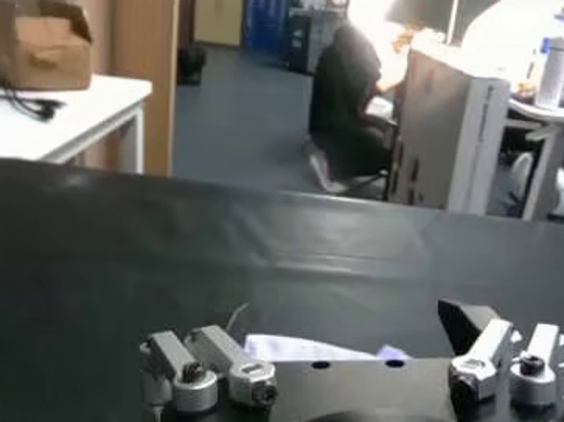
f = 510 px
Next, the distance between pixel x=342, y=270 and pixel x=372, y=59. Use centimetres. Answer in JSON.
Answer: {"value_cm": 247.9}
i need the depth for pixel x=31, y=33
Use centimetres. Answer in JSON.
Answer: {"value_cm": 101.1}
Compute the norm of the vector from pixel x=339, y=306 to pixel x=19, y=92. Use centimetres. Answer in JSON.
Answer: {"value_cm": 86.9}
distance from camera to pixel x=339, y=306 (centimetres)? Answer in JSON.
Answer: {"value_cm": 42.9}
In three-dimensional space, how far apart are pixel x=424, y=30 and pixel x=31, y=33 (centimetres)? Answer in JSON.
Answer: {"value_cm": 171.8}
